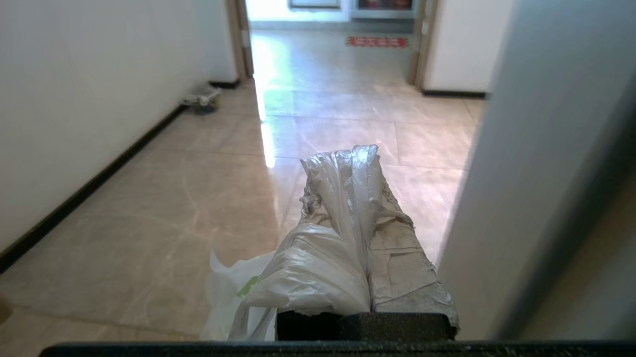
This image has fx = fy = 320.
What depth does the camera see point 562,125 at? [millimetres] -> About 218 mm from the camera.
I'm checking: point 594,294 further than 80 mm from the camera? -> yes
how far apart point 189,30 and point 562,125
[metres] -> About 2.021 m apart.
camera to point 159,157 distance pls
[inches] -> 56.9 in, roughly.
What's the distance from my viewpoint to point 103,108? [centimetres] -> It's roughly 127.4 cm from the lens.
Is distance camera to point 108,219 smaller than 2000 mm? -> yes
